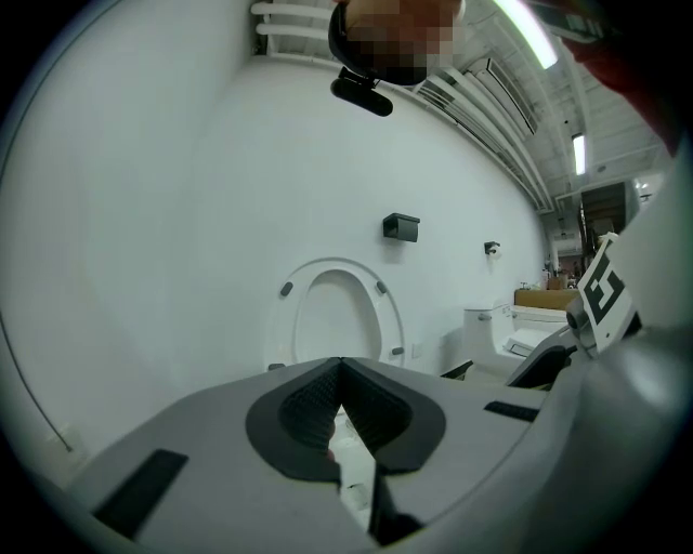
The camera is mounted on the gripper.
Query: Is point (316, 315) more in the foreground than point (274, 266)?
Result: Yep
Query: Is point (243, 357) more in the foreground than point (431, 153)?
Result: Yep
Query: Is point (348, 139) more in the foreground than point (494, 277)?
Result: Yep
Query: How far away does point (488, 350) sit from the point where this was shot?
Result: 0.683 m
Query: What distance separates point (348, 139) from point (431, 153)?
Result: 0.751 m
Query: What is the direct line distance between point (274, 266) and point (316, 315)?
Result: 0.363 m
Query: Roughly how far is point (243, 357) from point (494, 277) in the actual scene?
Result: 2.046 m
